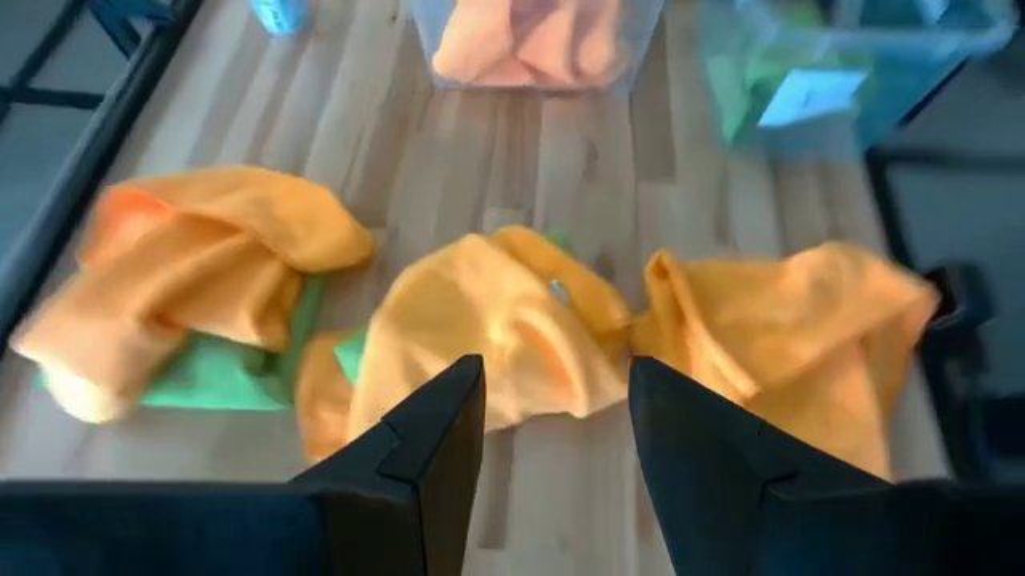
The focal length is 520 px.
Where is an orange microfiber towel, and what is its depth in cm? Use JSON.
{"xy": [209, 237], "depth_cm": 39.8}
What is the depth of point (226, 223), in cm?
40.3
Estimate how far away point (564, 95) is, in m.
0.54
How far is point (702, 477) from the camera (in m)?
0.07
